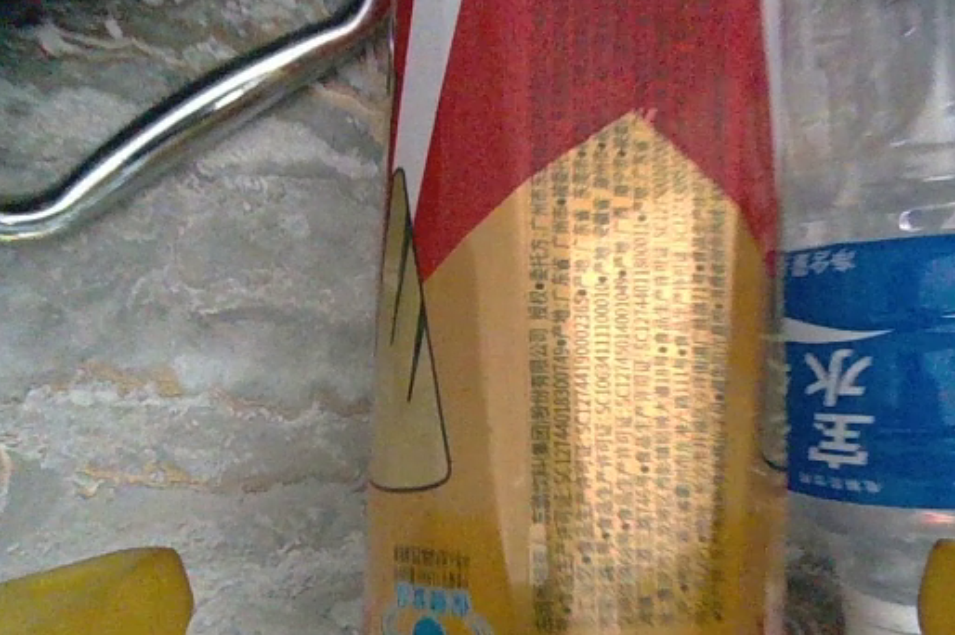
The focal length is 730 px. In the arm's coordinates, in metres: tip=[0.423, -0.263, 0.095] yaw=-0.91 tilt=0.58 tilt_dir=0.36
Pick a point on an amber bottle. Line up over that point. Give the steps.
Amber bottle: pixel (569, 424)
Spot straight below the gripper: (550, 587)
Error right in the image: about 0.001 m
Error up in the image: about 0.021 m
Image right, in the arm's axes = (cos(yaw), sin(yaw)) = (cos(-0.91), sin(-0.91)) = (0.614, -0.790)
Image up, in the arm's axes = (-sin(yaw), cos(yaw)) = (0.790, 0.614)
Move = error right * image right + error up * image up = 0.001 * (0.614, -0.790) + 0.021 * (0.790, 0.614) = (0.017, 0.012) m
Target = tip + move = (0.423, -0.263) + (0.017, 0.012) = (0.440, -0.251) m
Distance to move = sqrt(0.017^2 + 0.012^2) = 0.021 m
Lined up before moving (within 0.02 m)? 0.021 >= 0.02, so no
